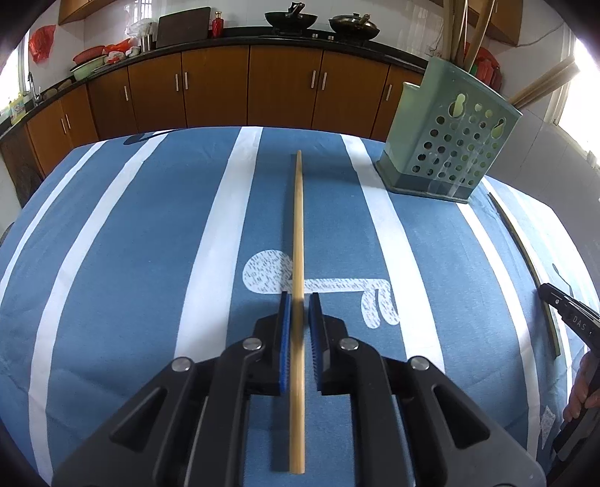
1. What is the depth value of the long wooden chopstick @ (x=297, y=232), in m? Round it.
0.16
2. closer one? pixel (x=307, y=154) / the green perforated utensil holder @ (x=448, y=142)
green perforated utensil holder @ (x=448, y=142)
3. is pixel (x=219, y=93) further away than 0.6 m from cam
Yes
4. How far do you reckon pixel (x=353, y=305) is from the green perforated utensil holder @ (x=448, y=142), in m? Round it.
0.18
